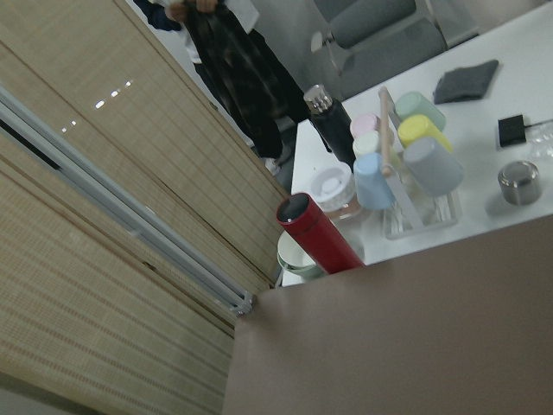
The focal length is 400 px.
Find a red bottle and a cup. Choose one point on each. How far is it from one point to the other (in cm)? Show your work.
Red bottle: pixel (300, 216), depth ≈ 64.7 cm
Cup: pixel (436, 172), depth ≈ 70.6 cm
Gap across the image ≈ 25.5 cm
Depth gap = 70.6 - 64.7 = 5.9 cm
Distance = √(gap across the image² + depth gap²) = √(25.5² + 5.9²) = 26.2 cm
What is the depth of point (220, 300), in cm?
76.9
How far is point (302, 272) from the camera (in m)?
0.84
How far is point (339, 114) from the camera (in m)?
0.91
